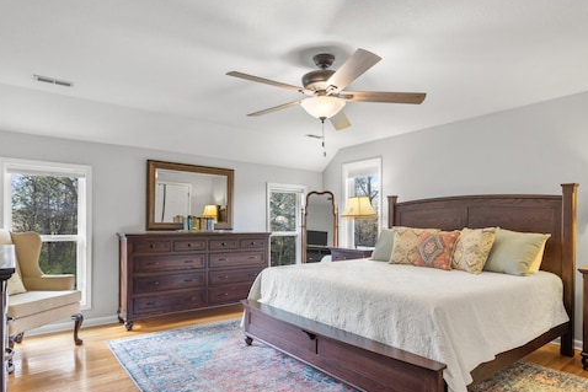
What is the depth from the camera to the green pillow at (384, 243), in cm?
411.3
